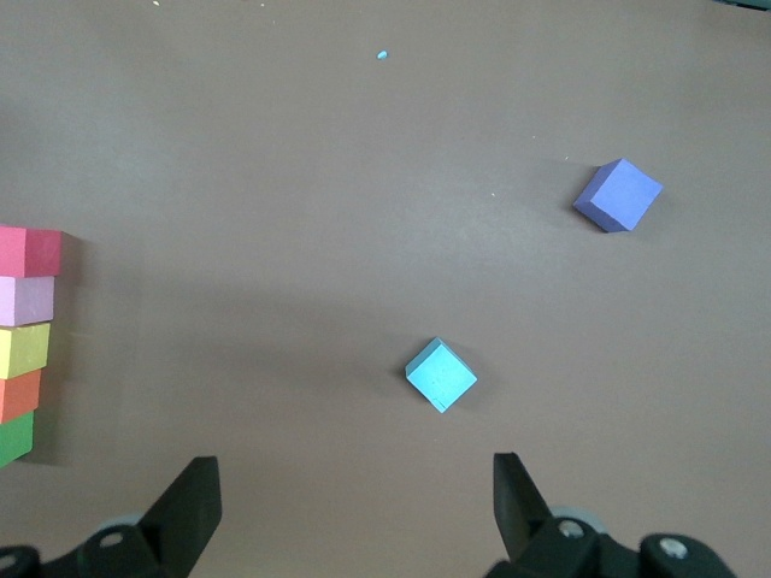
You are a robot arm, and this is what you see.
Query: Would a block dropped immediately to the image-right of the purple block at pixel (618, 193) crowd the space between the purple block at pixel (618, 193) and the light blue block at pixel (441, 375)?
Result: no
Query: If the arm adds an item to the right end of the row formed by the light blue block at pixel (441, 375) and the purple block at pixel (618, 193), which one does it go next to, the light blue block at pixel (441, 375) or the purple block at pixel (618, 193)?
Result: the purple block
